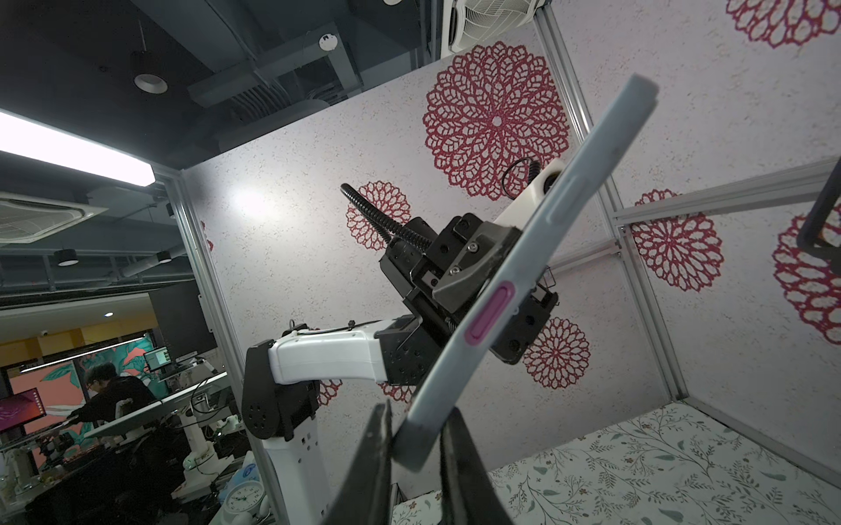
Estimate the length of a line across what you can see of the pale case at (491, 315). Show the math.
Actual size ≈ 12.5 cm
Opposite edges: (396, 462), (647, 78)
Size in pixels = √((647 − 396)² + (462 − 78)²) = 459 px
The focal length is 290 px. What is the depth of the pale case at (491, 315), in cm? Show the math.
Depth = focal length × actual size / size in pixels = 290 × 12.5 / 459 = 7.9 cm
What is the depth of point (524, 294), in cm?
8.5
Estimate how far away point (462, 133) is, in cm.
76.3
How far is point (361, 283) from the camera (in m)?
0.772
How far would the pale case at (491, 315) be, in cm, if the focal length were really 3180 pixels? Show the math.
Depth = focal length × actual size / size in pixels = 3180 × 12.5 / 459 = 86.6 cm
